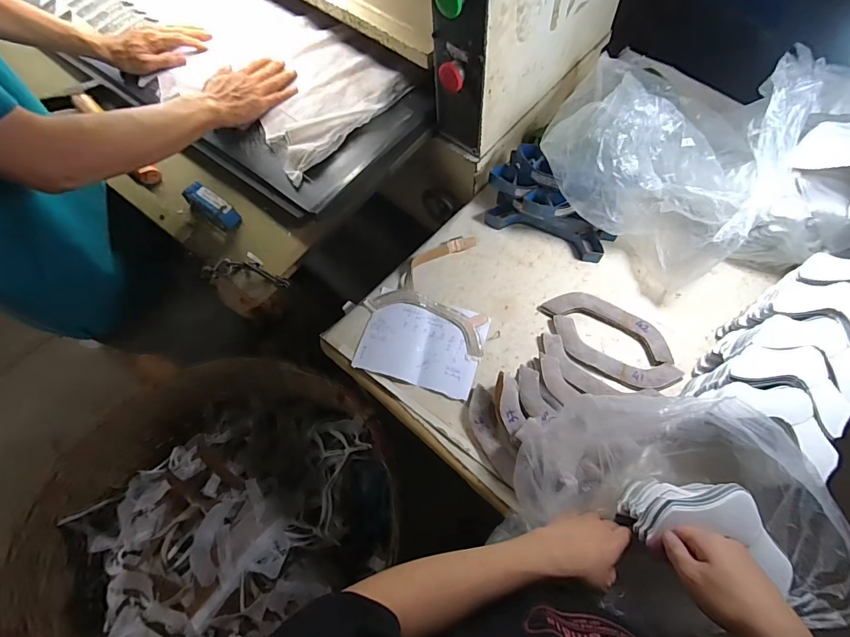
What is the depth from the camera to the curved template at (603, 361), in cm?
70.5
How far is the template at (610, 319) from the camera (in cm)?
72.8
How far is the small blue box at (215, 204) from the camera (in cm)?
67.1
